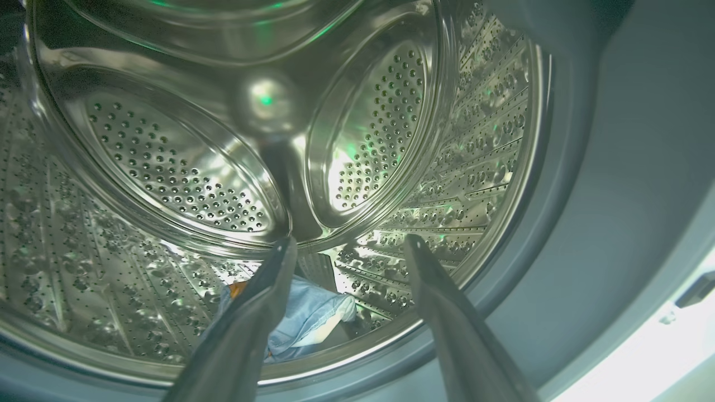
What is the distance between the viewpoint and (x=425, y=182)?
41.3 cm

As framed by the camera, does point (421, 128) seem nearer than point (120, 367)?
No

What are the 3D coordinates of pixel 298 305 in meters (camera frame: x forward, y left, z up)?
(0.284, 0.059, -0.115)

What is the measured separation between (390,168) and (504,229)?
267mm

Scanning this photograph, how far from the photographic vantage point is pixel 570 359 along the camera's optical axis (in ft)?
0.382

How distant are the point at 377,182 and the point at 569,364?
0.346 meters

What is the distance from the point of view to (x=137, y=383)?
179mm

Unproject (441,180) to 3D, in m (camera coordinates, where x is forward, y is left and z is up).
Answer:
(0.390, -0.122, 0.020)

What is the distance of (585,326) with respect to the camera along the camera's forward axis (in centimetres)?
11.1

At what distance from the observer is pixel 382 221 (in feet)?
1.485

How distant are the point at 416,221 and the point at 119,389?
355mm

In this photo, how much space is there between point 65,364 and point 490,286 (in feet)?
0.915

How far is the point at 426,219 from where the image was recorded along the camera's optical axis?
39.5 centimetres

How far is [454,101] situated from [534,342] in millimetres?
300

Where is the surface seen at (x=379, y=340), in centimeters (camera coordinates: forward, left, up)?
(23.6, -2.1, -12.7)

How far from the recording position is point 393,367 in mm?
207

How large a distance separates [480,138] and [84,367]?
0.405 metres

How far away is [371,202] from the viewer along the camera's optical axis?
45.6 cm

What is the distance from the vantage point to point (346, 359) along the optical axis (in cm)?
23.3
